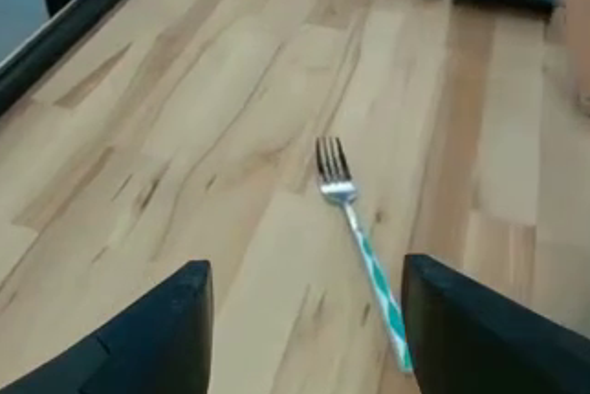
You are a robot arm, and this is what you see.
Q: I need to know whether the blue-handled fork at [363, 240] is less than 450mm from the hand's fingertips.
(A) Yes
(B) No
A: A
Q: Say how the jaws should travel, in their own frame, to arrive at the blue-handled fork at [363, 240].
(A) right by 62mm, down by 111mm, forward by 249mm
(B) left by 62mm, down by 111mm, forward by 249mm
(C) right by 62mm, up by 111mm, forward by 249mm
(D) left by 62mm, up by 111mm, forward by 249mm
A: A
